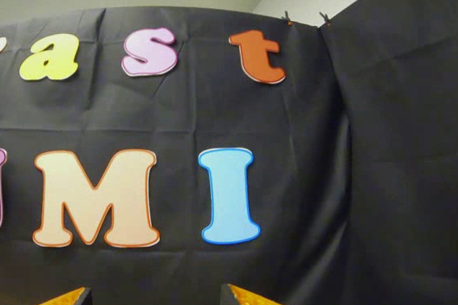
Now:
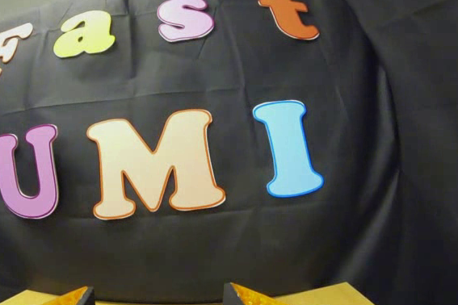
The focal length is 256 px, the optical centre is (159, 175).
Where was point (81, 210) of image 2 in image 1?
[24, 233]
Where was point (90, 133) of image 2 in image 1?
[37, 162]
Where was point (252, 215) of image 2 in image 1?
[184, 257]
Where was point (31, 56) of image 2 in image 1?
out of view
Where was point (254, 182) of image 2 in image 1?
[190, 227]
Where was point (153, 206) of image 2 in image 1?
[88, 239]
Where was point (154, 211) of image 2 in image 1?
[90, 244]
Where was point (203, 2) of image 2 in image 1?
[171, 36]
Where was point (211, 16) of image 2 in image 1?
[176, 52]
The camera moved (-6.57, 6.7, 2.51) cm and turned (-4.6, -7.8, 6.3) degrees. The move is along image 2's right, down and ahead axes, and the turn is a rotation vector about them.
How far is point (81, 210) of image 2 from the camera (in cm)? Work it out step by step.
Same point in image 1: (24, 233)
Lens distortion: too large to triangulate
Estimated depth ≈ 68.7 cm
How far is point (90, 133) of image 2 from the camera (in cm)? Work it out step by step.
Same point in image 1: (37, 162)
Lens distortion: too large to triangulate
Estimated depth ≈ 69.1 cm
